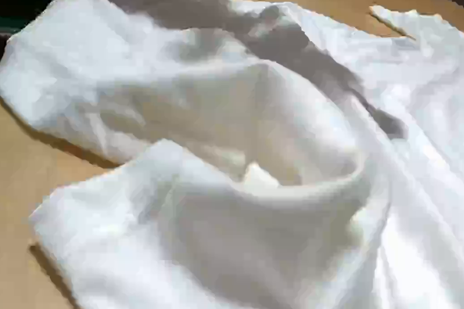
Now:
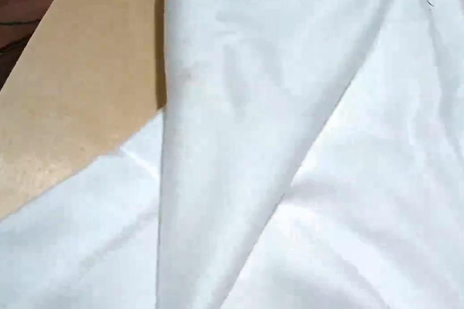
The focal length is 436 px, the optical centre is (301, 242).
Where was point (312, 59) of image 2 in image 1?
out of view
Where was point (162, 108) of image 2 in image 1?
out of view
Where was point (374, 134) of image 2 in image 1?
out of view
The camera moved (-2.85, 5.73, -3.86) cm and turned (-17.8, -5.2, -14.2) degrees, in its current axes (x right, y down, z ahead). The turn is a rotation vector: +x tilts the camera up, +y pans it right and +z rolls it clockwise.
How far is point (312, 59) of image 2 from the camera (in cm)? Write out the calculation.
Same point in image 1: out of view, so can't triangulate
Depth by eye ≈ 17.5 cm
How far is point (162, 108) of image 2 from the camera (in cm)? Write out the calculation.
Same point in image 1: out of view, so can't triangulate
Depth by eye ≈ 14.8 cm
